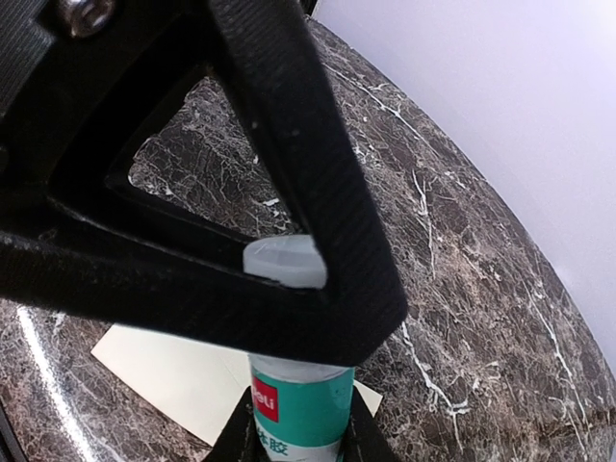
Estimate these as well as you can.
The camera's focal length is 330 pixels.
**Question:** Camera-wise, the spot at (501,39) or the spot at (206,204), which is closer?
**Answer:** spot at (206,204)

**Question:** Camera-wise, the spot at (320,412) or the spot at (441,260), which is closer?
**Answer:** spot at (320,412)

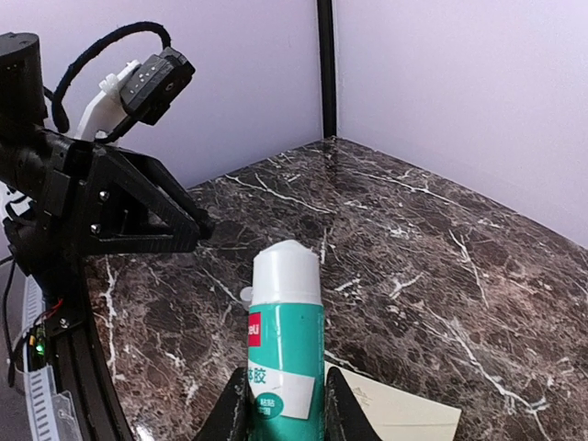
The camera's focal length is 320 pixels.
**Question:** Camera-wise, the spot at (398,253) or the spot at (97,146), which is closer?
**Answer:** spot at (97,146)

**Question:** Camera-wise, the spot at (150,84) or the spot at (111,50), which is closer?
**Answer:** spot at (150,84)

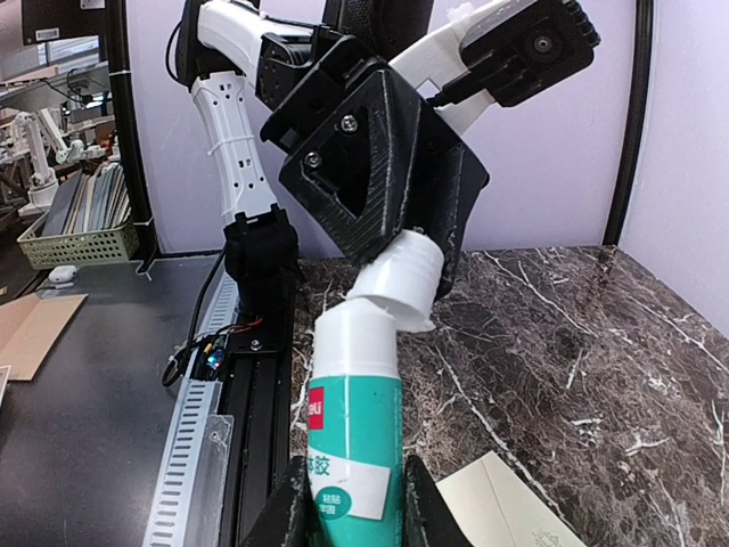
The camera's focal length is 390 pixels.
**Question:** Camera-wise, the spot at (42,344) or the spot at (576,499), which is closer?
**Answer:** spot at (576,499)

**Question:** Camera-wise, the spot at (422,421) or the spot at (351,524), which is closer?
**Answer:** spot at (351,524)

